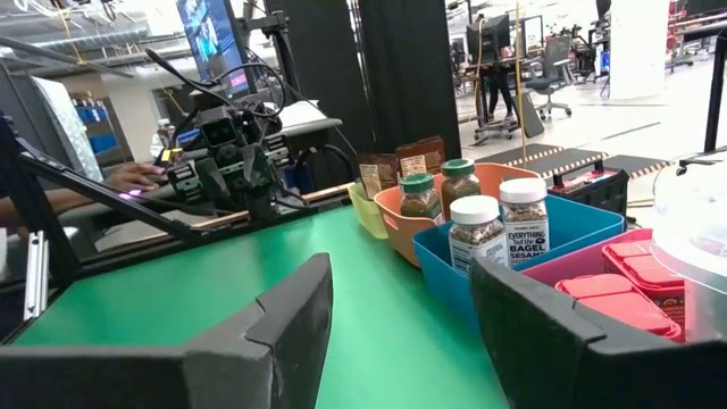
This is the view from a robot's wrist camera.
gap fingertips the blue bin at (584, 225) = 377 mm
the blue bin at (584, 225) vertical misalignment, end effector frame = down 106 mm
